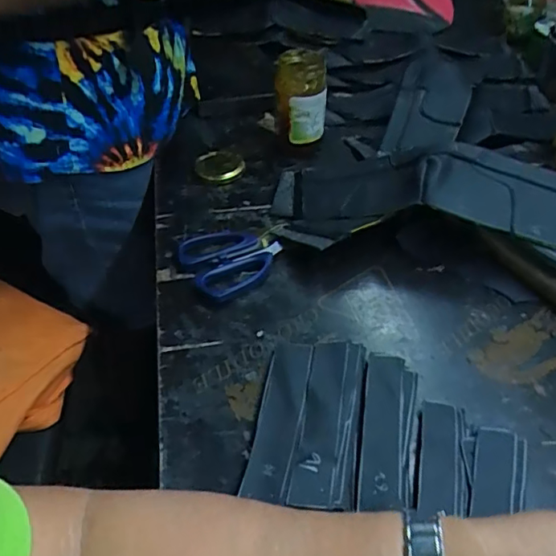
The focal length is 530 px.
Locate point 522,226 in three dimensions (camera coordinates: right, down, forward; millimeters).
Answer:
(207, -44, 445)

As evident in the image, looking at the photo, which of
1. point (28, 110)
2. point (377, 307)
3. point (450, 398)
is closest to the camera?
point (450, 398)

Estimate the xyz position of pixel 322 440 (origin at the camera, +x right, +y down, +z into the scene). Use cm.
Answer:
(3.0, 11.0, 35.5)

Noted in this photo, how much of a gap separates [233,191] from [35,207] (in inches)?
8.93

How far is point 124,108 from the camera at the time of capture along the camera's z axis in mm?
564

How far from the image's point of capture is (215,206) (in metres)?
0.559

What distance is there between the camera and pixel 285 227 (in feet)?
1.708

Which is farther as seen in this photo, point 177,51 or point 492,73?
point 492,73

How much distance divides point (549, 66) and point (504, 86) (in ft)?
0.196

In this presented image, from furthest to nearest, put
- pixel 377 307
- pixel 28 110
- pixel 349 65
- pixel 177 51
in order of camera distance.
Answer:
pixel 349 65 > pixel 177 51 > pixel 28 110 > pixel 377 307

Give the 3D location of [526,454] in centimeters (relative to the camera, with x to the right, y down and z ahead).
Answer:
(16.8, 11.9, 35.4)

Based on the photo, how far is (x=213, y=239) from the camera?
513 mm

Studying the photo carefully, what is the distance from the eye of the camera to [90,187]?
58.6cm

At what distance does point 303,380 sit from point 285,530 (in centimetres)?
14.1

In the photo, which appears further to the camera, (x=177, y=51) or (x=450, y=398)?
(x=177, y=51)

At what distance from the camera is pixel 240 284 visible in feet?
1.545

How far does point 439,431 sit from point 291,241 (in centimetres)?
21.7

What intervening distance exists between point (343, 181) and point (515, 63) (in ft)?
1.461

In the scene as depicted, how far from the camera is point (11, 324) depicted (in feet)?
2.085

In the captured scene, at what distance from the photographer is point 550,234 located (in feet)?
1.453

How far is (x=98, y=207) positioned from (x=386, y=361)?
38.7 centimetres

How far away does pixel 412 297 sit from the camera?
18.42 inches

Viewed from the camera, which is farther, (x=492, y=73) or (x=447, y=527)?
(x=492, y=73)
